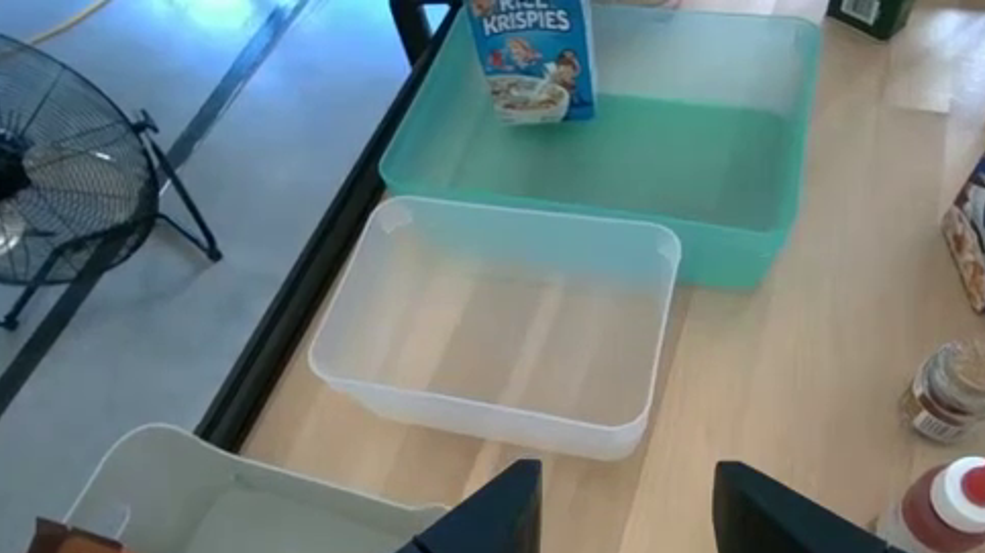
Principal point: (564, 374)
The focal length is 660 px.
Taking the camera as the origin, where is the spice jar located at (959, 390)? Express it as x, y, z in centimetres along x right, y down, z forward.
(19.4, 0.8, 32.2)

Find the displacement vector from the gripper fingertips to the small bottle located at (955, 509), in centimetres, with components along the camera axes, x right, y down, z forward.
(14.3, 3.4, 14.8)

